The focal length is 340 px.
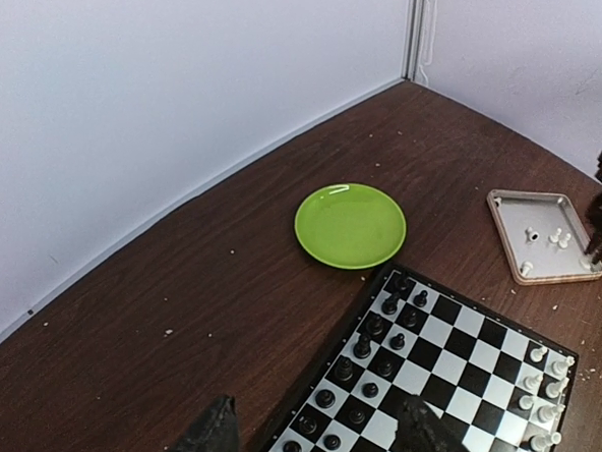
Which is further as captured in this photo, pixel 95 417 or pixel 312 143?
pixel 312 143

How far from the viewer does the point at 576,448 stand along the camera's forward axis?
0.24 metres

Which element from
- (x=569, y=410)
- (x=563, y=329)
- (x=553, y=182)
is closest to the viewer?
(x=569, y=410)

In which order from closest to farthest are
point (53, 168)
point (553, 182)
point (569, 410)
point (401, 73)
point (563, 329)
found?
point (569, 410), point (563, 329), point (53, 168), point (553, 182), point (401, 73)

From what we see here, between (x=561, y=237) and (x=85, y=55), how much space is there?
721 mm

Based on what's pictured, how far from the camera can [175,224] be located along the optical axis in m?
0.50

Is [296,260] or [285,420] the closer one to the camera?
[285,420]

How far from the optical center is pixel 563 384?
266mm

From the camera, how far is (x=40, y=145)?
343 mm

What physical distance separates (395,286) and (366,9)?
556 millimetres

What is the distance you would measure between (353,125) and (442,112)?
0.21m

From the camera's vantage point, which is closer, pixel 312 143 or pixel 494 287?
pixel 494 287

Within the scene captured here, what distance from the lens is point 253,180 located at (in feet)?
1.82

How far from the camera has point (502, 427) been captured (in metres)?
0.27

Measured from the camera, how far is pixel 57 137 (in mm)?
356

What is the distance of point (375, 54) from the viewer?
2.289 ft

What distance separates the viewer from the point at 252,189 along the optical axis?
0.54 metres

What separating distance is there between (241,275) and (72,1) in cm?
40.6

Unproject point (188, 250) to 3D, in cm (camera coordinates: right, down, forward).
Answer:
(-15.9, 3.5, 46.7)

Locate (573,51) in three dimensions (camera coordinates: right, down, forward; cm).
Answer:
(53.4, -35.3, 47.0)

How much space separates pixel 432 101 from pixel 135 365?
755 mm

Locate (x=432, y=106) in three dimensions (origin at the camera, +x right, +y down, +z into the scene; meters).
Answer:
(0.287, -0.265, 0.685)

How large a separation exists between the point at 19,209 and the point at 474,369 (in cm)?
59.7
